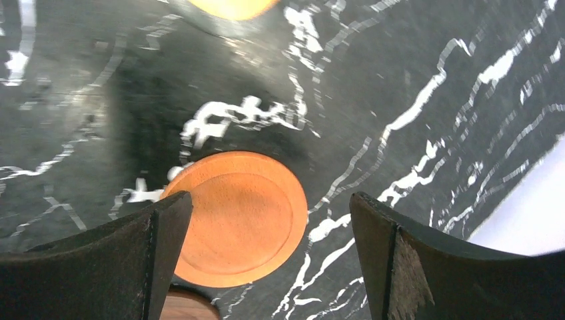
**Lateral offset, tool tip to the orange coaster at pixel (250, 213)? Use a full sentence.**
The side offset from the fingertips to the orange coaster at pixel (250, 213) works out to 0.011 m left.

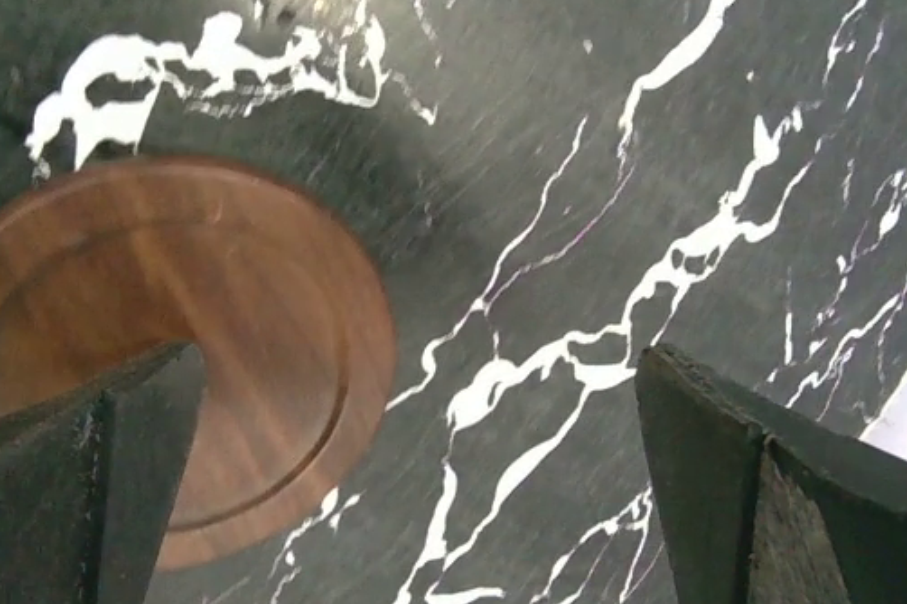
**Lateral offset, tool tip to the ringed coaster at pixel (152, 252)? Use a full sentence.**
The side offset from the fingertips to the ringed coaster at pixel (152, 252) works out to 0.047 m left.

